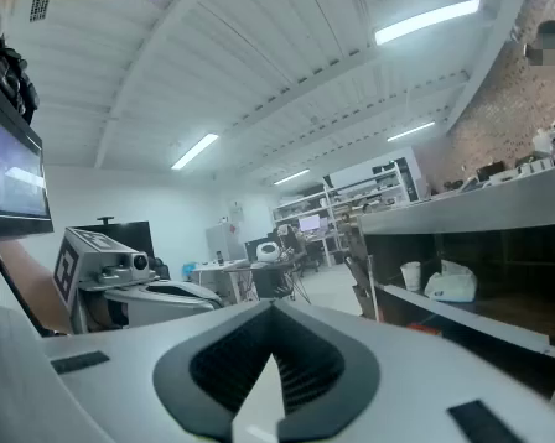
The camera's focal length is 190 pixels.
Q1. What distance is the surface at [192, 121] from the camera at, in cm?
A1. The depth is 234.9cm.

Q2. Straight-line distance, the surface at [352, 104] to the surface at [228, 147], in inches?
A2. Estimated: 95.3in.

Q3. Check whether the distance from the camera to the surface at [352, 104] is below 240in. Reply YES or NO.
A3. YES

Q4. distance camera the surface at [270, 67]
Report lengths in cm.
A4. Looks like 169.8cm.

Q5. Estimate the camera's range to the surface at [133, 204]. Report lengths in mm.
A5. The camera is 3004mm from the surface at [133, 204].

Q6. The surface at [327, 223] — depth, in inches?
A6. That's 163.0in.

